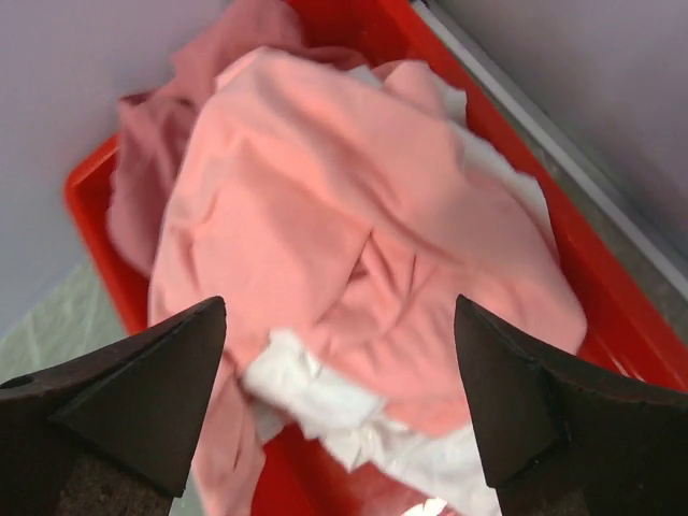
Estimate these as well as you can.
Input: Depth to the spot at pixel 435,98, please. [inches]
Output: 8.8
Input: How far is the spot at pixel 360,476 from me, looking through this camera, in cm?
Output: 32.3
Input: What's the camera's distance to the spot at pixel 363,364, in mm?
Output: 256
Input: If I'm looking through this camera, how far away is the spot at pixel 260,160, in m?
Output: 0.259
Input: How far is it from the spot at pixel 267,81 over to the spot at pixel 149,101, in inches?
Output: 4.0
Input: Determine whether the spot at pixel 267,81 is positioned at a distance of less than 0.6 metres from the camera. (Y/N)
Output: Y
